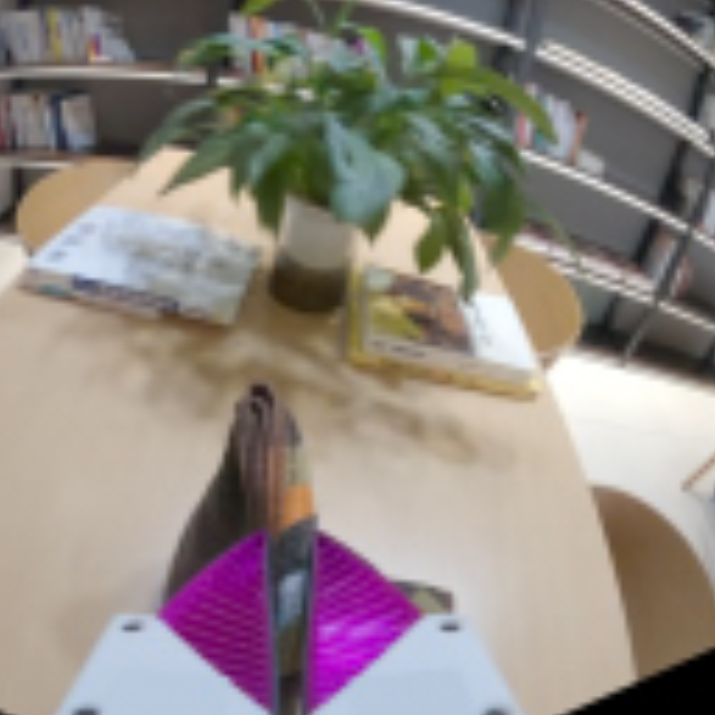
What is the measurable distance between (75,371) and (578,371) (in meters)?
2.16

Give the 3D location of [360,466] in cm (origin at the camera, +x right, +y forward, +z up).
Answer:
(0.4, 41.4, -9.3)

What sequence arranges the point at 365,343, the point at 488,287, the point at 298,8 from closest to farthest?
the point at 365,343, the point at 488,287, the point at 298,8

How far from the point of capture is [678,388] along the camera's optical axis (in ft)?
7.58

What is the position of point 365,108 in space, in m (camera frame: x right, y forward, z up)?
(0.014, 0.410, 0.228)

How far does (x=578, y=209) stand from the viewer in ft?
6.92

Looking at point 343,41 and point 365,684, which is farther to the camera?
point 343,41

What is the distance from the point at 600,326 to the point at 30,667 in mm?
2761

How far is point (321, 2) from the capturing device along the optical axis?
1.52m

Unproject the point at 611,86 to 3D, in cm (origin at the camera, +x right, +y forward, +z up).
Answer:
(104.4, 149.3, 102.8)

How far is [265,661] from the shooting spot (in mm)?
84

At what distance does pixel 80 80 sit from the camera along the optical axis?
162.3cm

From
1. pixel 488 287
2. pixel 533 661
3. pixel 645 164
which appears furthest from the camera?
pixel 645 164

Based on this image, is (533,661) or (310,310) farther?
(310,310)

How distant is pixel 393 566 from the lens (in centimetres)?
34.3

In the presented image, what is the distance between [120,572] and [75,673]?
0.08 meters

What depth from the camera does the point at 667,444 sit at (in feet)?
6.17

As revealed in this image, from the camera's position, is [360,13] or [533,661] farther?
[360,13]

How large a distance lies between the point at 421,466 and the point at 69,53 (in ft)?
6.61

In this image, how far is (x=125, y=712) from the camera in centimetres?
6.2

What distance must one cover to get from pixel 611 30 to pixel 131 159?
2.14 meters

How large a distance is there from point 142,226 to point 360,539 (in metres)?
0.46

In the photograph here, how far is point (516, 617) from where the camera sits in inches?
12.92
